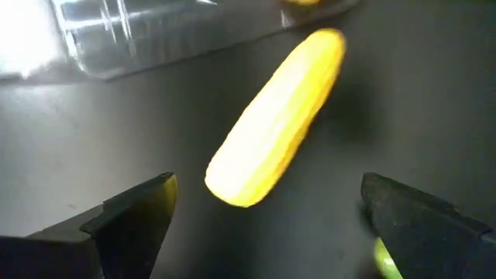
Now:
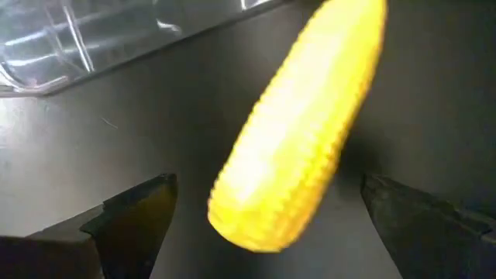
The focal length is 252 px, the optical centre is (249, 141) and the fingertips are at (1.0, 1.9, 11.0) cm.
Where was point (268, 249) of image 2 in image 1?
[247, 204]
